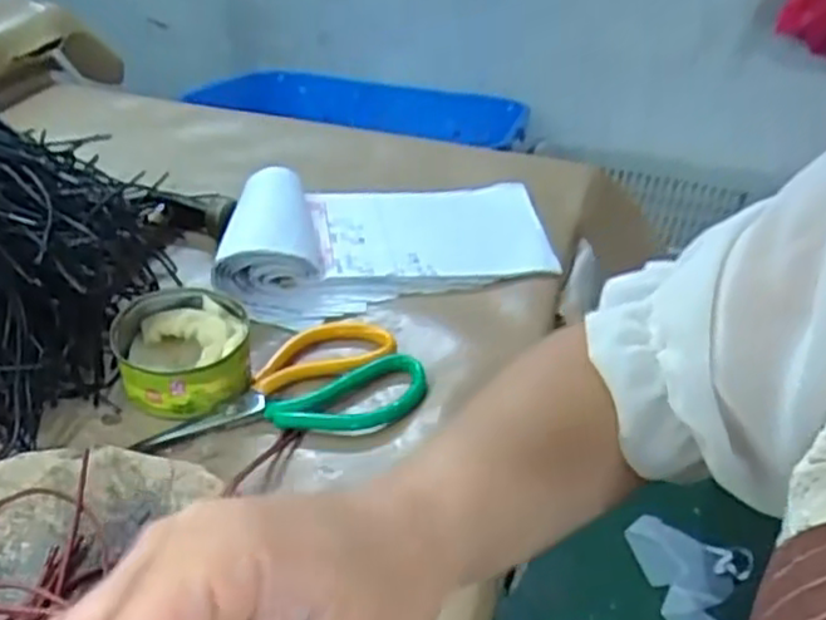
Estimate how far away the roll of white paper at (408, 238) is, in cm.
61.2
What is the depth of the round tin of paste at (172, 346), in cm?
50.4
